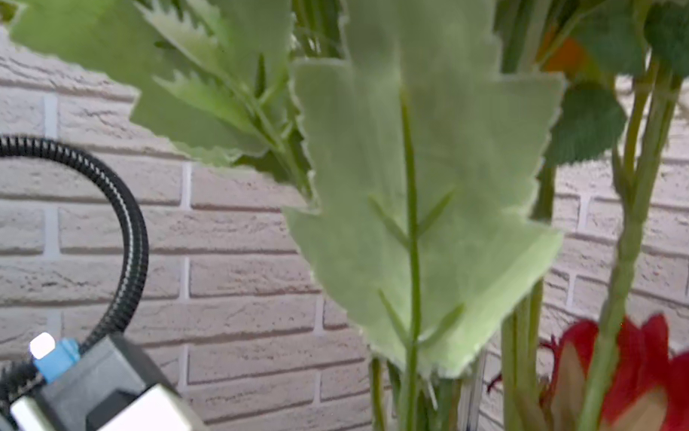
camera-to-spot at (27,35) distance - 10.1 centimetres
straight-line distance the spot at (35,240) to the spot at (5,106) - 11.2 centimetres
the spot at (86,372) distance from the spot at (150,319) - 40.4 centimetres
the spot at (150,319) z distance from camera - 57.4 centimetres
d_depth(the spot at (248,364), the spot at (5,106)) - 11.7 centimetres
